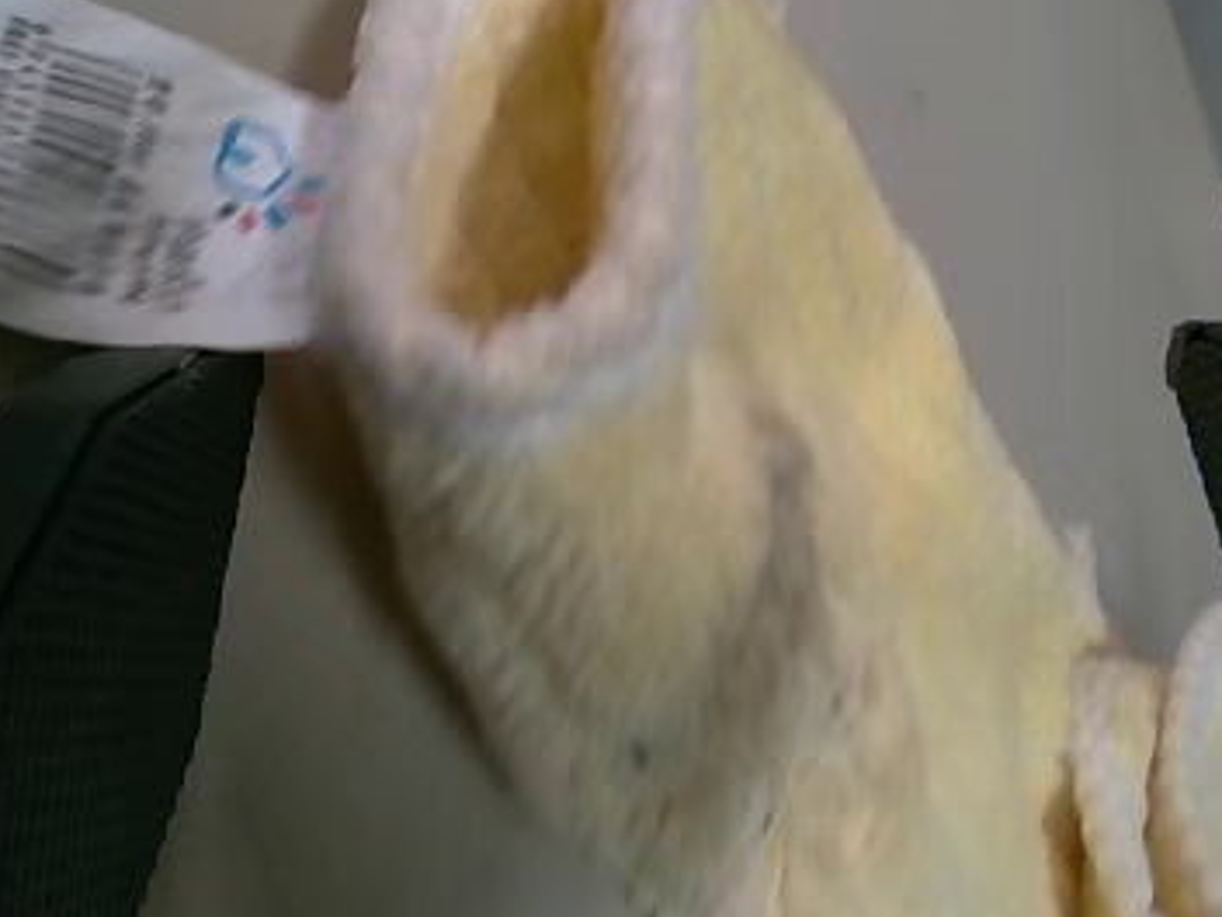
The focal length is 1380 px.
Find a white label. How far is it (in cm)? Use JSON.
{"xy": [95, 178], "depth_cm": 9.4}
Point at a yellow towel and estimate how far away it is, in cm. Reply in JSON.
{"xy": [758, 613], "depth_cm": 12.6}
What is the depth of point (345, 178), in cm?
10.1
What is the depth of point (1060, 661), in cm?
23.8
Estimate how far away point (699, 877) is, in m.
0.13
